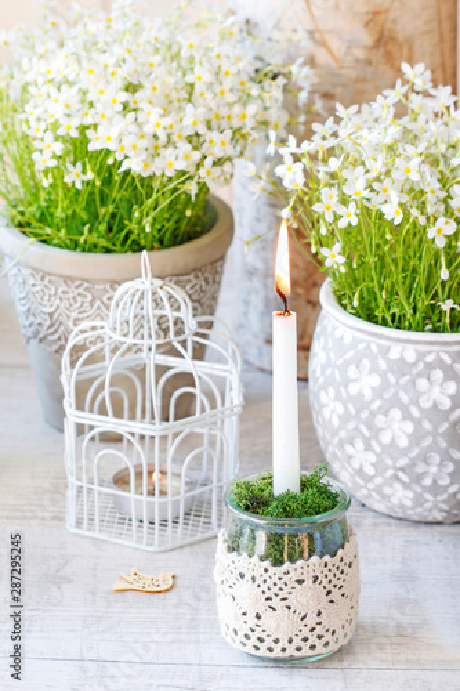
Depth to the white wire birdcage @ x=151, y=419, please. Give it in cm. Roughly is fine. 92 cm.
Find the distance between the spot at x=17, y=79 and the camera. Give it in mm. 909 mm.
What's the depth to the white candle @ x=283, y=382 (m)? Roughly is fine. 0.69 m.
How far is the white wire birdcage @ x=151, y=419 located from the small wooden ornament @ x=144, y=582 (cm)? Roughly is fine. 16 cm.
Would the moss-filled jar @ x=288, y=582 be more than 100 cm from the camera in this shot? No.
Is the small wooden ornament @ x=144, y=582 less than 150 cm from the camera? Yes.
